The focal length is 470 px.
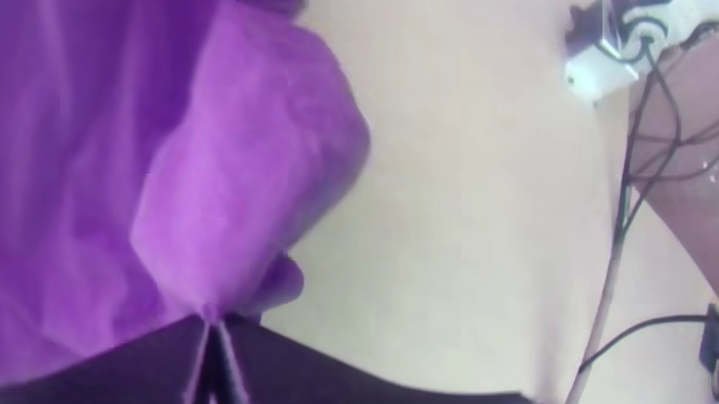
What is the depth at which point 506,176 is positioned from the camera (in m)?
0.35

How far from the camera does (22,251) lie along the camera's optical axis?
21.1cm

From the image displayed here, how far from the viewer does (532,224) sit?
35.9 centimetres

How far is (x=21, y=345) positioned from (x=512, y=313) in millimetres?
333

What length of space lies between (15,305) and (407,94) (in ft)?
0.96

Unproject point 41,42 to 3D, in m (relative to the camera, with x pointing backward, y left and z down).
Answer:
(-0.207, 0.172, -0.093)

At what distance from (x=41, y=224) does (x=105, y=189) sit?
0.04 m

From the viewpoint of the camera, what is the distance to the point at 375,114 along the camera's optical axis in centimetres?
31.9

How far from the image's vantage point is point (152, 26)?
238 millimetres

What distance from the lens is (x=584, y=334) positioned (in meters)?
0.37

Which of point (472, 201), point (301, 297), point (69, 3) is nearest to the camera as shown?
point (69, 3)

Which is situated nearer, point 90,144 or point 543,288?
point 90,144

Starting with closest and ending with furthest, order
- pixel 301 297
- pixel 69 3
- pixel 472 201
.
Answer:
pixel 69 3 → pixel 301 297 → pixel 472 201

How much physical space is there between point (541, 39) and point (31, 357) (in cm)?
48.0

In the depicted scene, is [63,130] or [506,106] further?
[506,106]

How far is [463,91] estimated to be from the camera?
35.4 cm

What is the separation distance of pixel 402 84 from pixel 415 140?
1.64 inches

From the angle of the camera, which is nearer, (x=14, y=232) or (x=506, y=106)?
(x=14, y=232)

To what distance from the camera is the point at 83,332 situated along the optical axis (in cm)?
21.3

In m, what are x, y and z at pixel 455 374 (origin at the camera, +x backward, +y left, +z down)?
(-0.311, -0.073, 0.118)

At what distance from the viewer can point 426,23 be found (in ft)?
1.17

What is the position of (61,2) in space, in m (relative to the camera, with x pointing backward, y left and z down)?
(-0.204, 0.157, -0.115)

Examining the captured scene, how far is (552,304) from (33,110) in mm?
395
